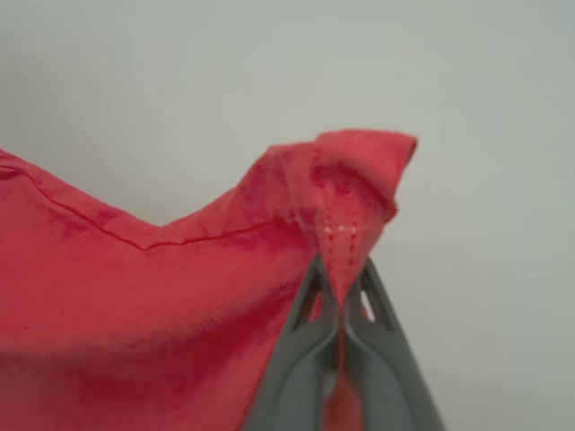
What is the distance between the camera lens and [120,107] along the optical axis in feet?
1.227

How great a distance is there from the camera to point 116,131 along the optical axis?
1.231ft

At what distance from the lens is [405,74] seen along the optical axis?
0.310 meters

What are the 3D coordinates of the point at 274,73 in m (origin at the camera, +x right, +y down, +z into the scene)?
(-0.010, -0.108, 0.340)

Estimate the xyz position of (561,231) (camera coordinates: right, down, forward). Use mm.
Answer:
(185, 10, 277)

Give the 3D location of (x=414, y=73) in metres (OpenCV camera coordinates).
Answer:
(0.090, -0.100, 0.308)

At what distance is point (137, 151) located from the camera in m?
0.373

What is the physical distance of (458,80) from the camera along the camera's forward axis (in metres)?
0.298

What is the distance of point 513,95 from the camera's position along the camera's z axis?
0.938 ft

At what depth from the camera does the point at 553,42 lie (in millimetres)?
277

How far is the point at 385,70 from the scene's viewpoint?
12.37 inches

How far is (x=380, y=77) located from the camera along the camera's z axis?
12.42 inches
